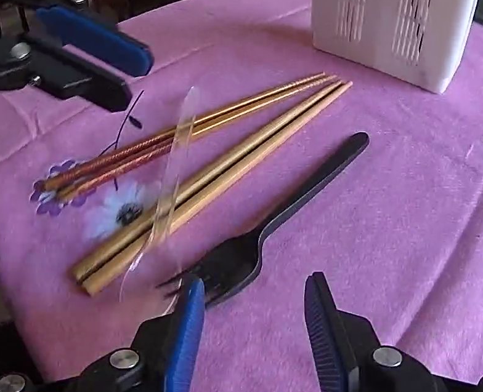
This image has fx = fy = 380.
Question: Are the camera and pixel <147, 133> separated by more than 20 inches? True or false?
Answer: False

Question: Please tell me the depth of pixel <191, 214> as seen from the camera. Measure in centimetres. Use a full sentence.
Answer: In this image, the depth of pixel <191, 214> is roughly 20.1 centimetres.

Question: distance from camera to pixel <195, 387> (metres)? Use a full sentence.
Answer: Seen from the camera, pixel <195, 387> lies at a depth of 0.140 metres.

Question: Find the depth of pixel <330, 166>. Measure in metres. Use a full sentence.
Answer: The range from the camera to pixel <330, 166> is 0.219 metres.

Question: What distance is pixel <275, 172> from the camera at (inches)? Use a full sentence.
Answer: Pixel <275, 172> is at a depth of 8.8 inches.

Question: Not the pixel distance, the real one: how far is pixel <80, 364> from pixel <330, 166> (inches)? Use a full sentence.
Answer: Going straight from pixel <80, 364> to pixel <330, 166> covers 6.7 inches.

